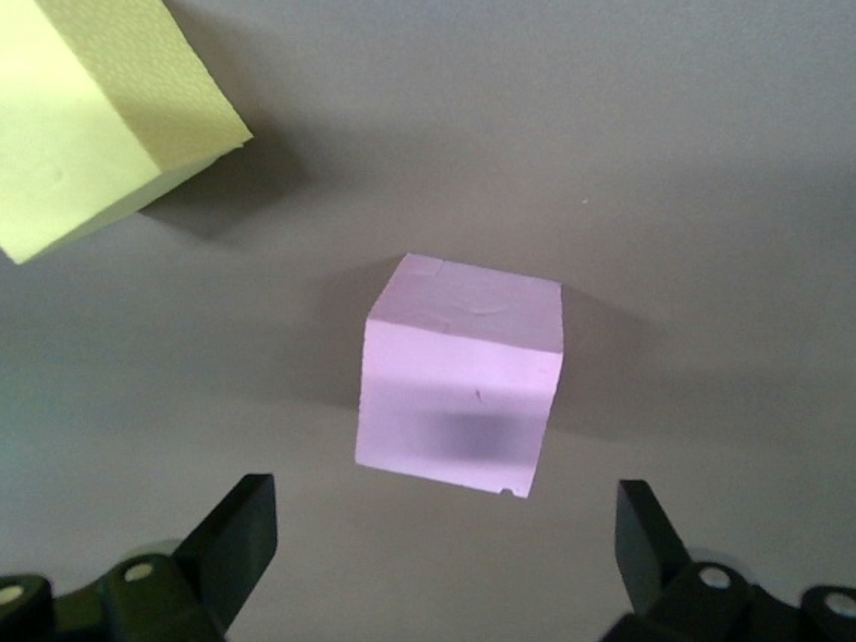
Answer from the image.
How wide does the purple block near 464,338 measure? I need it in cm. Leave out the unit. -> 6
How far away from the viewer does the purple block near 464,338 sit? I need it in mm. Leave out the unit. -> 175
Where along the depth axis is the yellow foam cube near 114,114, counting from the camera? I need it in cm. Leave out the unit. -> 16
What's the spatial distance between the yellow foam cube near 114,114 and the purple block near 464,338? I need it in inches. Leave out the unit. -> 5
